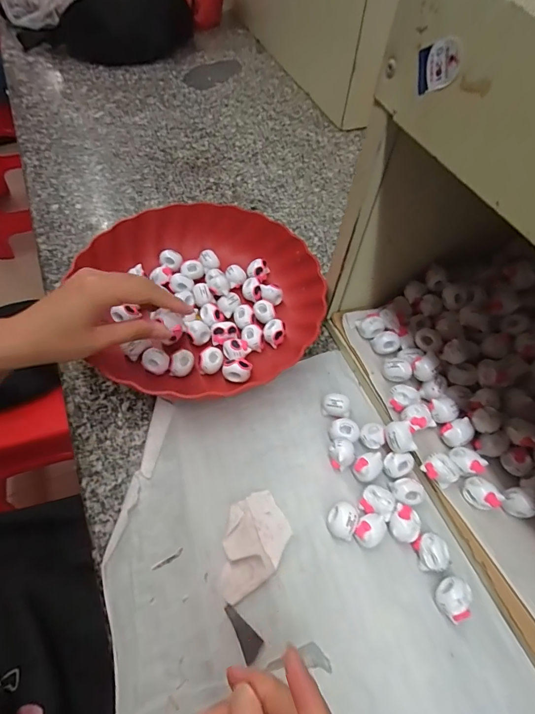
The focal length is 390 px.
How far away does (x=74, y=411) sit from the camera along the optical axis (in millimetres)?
346

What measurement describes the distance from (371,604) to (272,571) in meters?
0.072

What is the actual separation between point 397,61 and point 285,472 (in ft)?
0.949

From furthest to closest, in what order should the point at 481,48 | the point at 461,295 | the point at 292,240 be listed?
the point at 292,240 > the point at 461,295 > the point at 481,48

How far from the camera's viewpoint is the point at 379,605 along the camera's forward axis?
273 mm

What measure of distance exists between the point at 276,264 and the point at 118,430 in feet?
0.803

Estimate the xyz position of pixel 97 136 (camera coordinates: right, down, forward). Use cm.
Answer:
(-27.0, -34.9, 61.5)

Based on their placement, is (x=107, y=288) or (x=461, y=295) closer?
(x=107, y=288)

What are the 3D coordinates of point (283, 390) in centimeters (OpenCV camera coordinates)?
(1.5, 3.2, 37.0)

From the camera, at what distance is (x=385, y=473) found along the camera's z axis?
0.322m

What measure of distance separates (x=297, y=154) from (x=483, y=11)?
486mm

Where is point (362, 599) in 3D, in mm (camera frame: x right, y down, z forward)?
(67, 171, 275)

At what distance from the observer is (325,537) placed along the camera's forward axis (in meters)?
0.295

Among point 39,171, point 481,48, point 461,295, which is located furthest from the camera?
point 39,171

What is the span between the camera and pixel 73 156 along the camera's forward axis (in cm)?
57.2

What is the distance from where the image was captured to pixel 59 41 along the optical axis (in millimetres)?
759

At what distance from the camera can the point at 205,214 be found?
0.445 meters

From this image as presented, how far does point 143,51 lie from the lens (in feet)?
2.608

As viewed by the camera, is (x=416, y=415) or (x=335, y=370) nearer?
(x=416, y=415)

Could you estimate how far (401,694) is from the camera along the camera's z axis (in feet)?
0.812

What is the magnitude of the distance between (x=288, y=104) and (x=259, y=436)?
66.1 cm

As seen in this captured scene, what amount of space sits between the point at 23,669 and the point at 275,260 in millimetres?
421

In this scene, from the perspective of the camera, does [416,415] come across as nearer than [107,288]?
No
